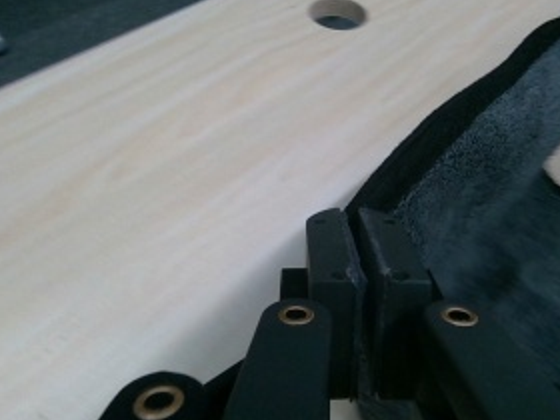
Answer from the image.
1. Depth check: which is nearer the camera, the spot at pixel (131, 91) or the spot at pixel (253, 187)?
the spot at pixel (253, 187)
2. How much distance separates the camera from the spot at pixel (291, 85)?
311 millimetres
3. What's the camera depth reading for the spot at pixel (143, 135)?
282 millimetres
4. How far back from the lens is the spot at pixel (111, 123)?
288 millimetres
